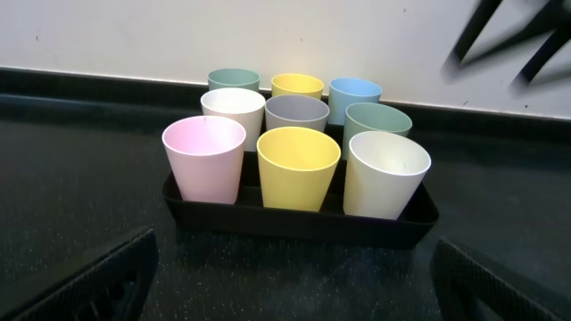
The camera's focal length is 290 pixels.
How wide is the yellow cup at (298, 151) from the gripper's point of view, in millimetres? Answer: ~64 millimetres.
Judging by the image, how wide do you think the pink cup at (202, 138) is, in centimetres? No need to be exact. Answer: ~6 centimetres.
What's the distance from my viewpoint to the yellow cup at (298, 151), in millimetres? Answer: ~293 millimetres.
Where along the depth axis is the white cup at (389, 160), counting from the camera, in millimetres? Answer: ~296 millimetres.
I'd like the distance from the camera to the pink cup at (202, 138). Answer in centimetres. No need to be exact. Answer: ~30 centimetres.
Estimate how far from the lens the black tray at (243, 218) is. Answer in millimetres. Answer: ~266 millimetres.
